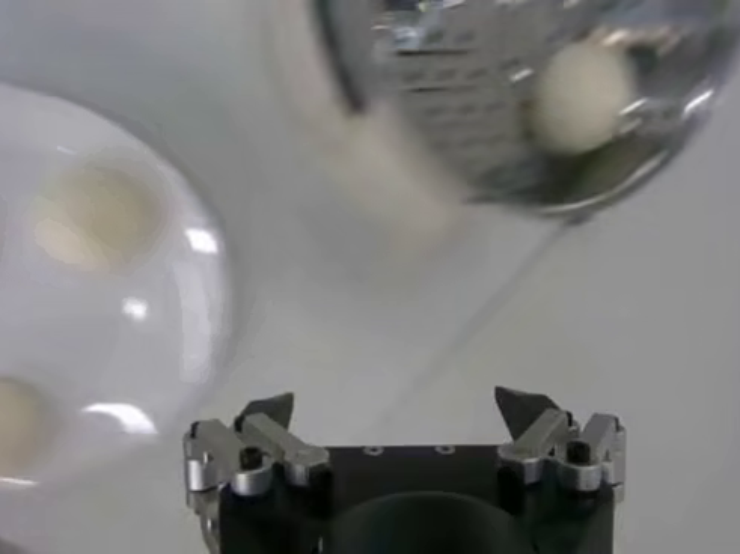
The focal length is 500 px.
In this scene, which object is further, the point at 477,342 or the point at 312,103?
the point at 477,342

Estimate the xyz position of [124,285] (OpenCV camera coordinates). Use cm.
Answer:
(-20.7, 0.7, 41.8)

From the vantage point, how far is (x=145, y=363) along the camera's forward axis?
0.444 meters

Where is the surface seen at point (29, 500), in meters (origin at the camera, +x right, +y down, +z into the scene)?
(-0.305, 0.200, 0.439)

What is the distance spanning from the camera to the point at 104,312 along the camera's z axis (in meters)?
0.419

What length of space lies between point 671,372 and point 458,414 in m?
0.393

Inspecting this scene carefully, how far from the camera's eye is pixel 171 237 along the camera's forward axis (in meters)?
0.416

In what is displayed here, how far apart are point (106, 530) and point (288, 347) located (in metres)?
0.251

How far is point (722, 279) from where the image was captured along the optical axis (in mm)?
764

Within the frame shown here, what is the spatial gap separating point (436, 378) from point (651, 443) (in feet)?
1.465

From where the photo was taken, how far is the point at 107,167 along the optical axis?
15.13 inches

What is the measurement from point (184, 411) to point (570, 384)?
508 mm

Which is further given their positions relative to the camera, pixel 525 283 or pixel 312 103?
pixel 525 283

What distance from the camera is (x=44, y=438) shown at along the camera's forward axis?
1.406ft

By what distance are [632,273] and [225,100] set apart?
1.877 ft

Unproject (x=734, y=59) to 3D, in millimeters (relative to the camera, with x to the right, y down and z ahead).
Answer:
(250, -149, 337)

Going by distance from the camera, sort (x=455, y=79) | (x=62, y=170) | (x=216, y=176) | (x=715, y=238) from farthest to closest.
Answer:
(x=715, y=238), (x=216, y=176), (x=62, y=170), (x=455, y=79)

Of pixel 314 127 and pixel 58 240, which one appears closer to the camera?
pixel 58 240

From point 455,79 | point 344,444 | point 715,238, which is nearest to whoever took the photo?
point 455,79

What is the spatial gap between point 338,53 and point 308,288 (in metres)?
0.256

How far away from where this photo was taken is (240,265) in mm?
460

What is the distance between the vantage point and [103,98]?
1.246 ft

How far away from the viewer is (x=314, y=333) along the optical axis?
0.510 meters
